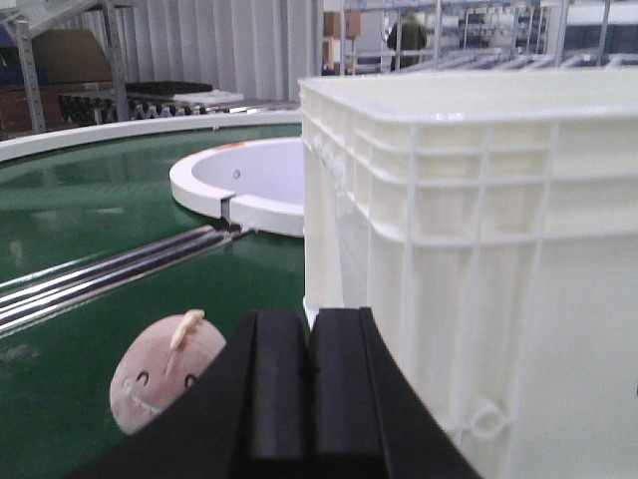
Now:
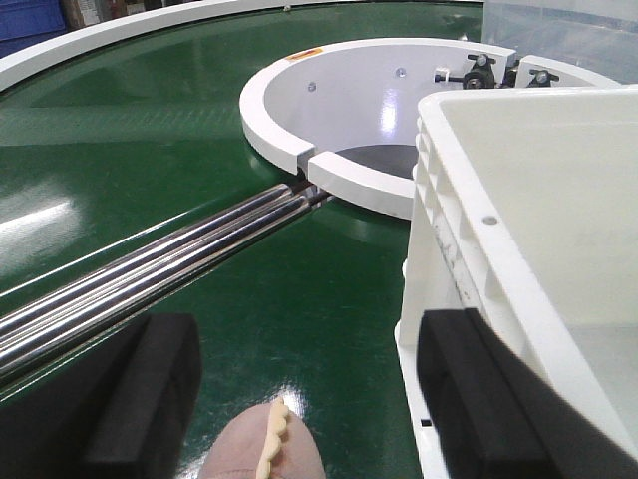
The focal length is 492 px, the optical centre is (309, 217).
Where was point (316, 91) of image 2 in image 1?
[241, 178]
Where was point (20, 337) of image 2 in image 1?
out of view
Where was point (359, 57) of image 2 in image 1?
[277, 151]
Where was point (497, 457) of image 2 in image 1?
on the gripper
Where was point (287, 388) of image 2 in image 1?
hidden
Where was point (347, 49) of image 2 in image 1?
[267, 144]
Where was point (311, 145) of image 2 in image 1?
[233, 192]
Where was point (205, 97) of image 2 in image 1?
[138, 179]
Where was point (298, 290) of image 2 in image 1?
[219, 285]
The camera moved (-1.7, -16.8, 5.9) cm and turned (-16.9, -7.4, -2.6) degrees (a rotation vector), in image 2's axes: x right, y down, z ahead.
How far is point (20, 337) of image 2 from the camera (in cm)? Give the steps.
In image 1: out of view, so can't triangulate
Depth ≈ 46.6 cm
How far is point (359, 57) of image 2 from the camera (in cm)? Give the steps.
In image 1: (277, 151)
Lens distortion: small
With the camera's turn undone = (277, 151) rotated by (16.9, 7.4, 2.6) degrees = (348, -8)
Shift in y = -8 − 57 = -65 px
Pixels from centre = -8 − 217 = -225 px
Depth = (focal length × move down − pixels from centre × move ahead) ÷ shift = (492 × (-16.8) − (-225) × 5.9) ÷ (-65) = (-8265.6 − (-1327.5)) ÷ (-65) = -6938.1 ÷ (-65) = 106.7 cm
